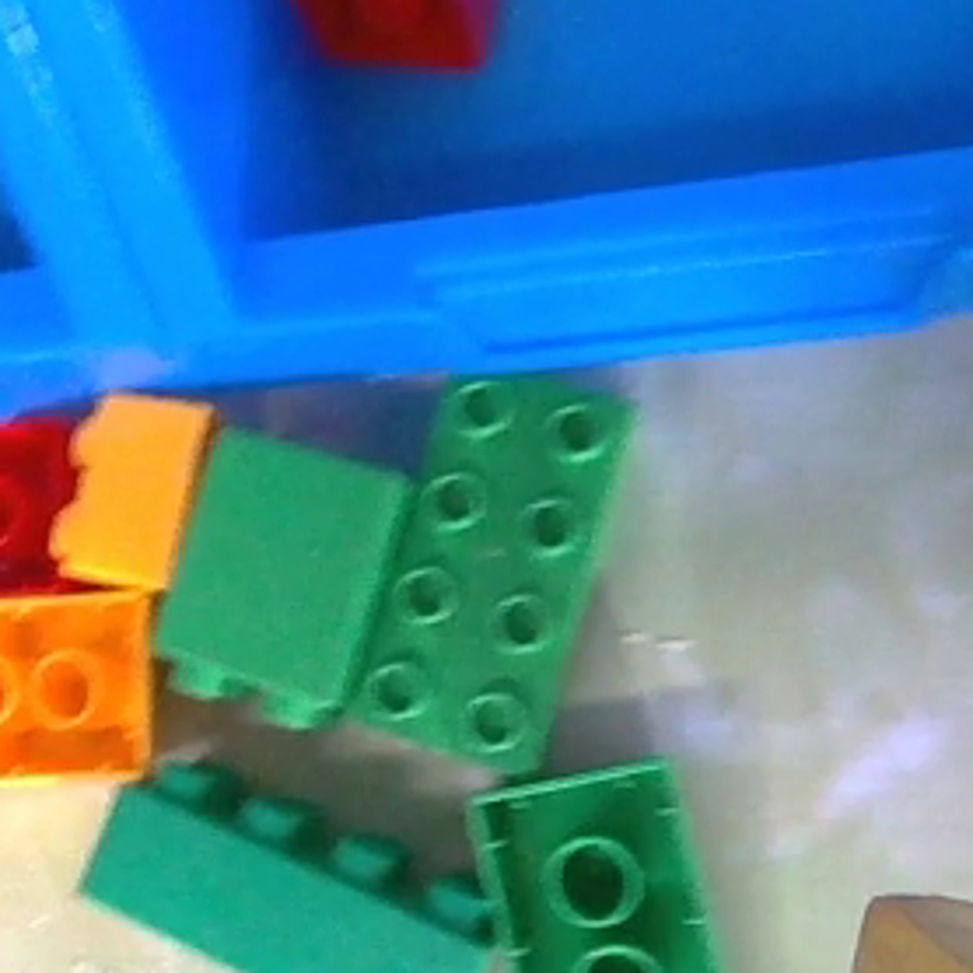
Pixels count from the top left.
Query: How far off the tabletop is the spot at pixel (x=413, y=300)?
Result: 5.5 cm
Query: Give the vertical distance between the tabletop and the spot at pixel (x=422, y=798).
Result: 0.0 cm
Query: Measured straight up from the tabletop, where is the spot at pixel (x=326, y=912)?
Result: 3.1 cm
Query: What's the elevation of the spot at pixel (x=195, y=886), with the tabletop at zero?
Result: 3.1 cm
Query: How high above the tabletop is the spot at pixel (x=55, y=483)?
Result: 2.1 cm
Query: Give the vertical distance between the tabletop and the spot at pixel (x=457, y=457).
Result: 2.1 cm
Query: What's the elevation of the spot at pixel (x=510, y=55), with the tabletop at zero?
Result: 0.0 cm
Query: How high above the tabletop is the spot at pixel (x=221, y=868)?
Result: 3.2 cm
